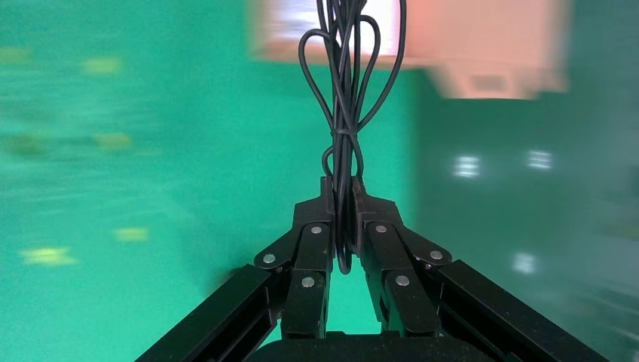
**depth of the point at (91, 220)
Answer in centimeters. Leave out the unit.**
22.4

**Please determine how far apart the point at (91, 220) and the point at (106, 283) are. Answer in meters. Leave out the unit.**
0.047

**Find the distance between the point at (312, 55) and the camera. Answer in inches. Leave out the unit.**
10.5

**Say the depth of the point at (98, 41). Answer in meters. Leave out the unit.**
0.210

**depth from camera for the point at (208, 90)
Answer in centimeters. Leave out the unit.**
24.3

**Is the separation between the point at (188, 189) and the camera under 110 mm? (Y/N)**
N

